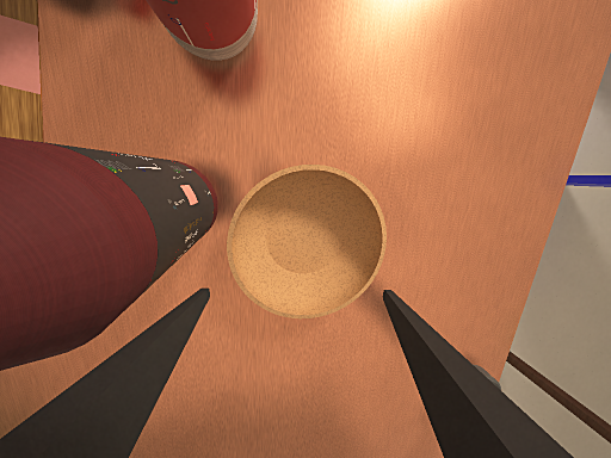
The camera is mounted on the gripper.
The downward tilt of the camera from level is 73 deg.
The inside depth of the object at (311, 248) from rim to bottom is 2.9 cm.
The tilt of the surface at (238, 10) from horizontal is 90 deg.
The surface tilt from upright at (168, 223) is 0 deg.
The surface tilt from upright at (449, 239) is 90 deg.
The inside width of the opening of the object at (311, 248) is 12.1 cm.
